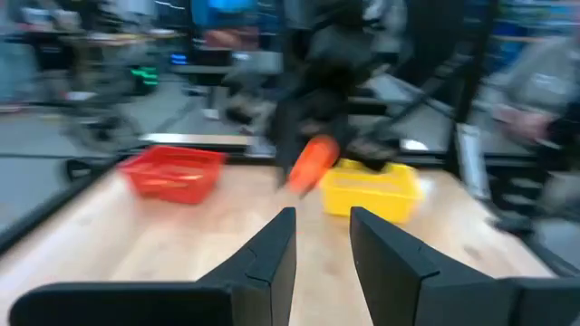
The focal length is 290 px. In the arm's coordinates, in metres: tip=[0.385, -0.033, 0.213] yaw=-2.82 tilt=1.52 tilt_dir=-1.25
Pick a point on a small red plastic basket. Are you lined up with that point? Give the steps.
Small red plastic basket: pixel (176, 182)
Spot straight below the gripper: below the picture
Error right in the picture ≈ -0.200 m
Error up in the picture ≈ 0.346 m
Picture right, in the arm's axes = (cos(yaw), sin(yaw)) = (cos(-2.82), sin(-2.82)) = (-0.949, -0.316)
Picture up, in the arm's axes = (-sin(yaw), cos(yaw)) = (0.316, -0.949)
Move = error right · picture right + error up · picture up = -0.200 · (-0.949, -0.316) + 0.346 · (0.316, -0.949) = (0.299, -0.265) m
Target = tip + move = (0.385, -0.033) + (0.299, -0.265) = (0.684, -0.298) m
Length of the move = √(0.299² + (-0.265)²) = 0.400 m
Lined up (within 0.02 m)? 0.400 ≥ 0.02, so no
